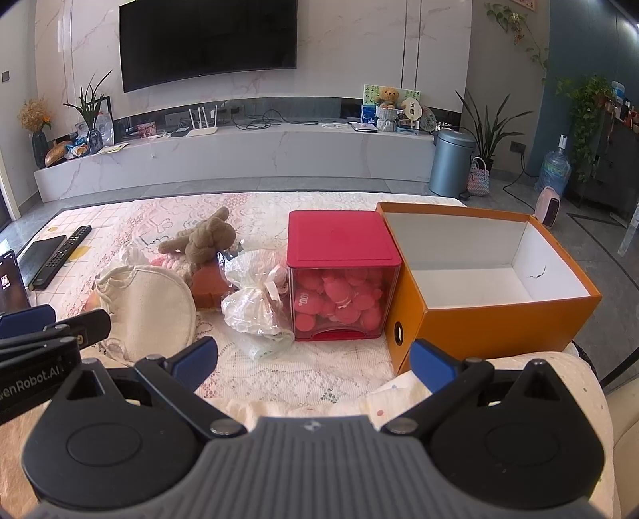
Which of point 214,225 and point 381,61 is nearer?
point 214,225

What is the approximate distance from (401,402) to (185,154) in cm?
197.9

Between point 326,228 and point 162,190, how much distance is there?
1852mm

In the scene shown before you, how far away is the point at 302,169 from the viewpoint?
1837 millimetres

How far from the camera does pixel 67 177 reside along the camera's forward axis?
69.10 inches

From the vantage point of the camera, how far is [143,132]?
1.839 metres

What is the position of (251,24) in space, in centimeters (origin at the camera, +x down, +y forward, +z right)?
(-150.4, 132.8, -38.7)

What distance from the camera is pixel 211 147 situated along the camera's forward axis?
172.3 centimetres

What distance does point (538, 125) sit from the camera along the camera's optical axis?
168.8 centimetres

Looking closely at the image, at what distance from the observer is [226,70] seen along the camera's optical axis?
60.44 inches

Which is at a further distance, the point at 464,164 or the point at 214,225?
the point at 464,164

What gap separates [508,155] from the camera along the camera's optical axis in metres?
1.911

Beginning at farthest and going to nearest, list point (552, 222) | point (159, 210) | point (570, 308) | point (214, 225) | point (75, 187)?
1. point (75, 187)
2. point (552, 222)
3. point (159, 210)
4. point (214, 225)
5. point (570, 308)

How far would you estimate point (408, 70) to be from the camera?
5.241 ft

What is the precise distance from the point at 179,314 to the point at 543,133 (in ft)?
8.945

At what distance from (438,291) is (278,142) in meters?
1.576

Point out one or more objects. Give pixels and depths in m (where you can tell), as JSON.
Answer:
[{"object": "knotted clear plastic bag", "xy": [255, 301]}, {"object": "orange cardboard box", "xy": [487, 315], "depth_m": 0.259}, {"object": "red lid", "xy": [341, 239], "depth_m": 0.337}]

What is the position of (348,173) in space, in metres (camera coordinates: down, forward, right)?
(-0.629, 1.843, 0.212)
